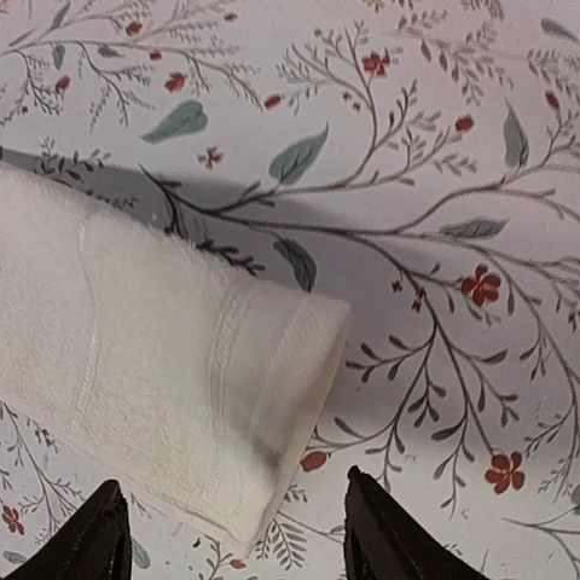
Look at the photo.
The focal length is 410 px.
In this wrist-cam shot, is the towel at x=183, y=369 right of the fingers? Reply YES or NO.
NO.
The towel — how far ahead of the fingertips along the approach axis?
2.6 inches.
